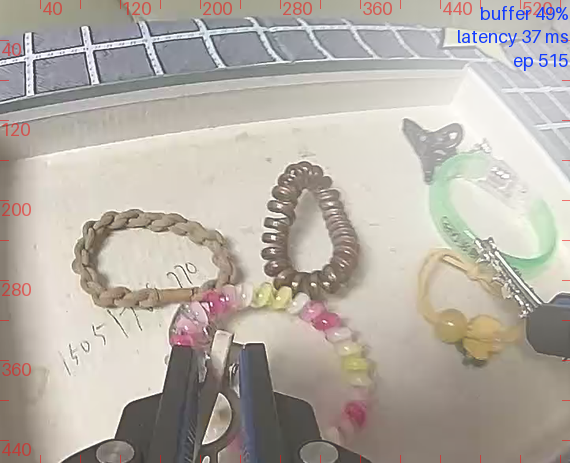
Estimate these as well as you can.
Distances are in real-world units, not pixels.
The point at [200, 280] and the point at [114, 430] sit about 2.6 inches from each other.
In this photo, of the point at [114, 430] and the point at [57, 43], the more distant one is the point at [57, 43].
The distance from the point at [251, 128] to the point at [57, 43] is 5.8 inches.
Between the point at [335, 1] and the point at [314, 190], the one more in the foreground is the point at [314, 190].
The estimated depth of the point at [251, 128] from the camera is 9.7 inches.
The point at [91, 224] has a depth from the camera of 7.2 inches.
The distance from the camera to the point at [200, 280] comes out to 7.3 inches.
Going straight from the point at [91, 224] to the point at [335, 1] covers 20.7 inches.
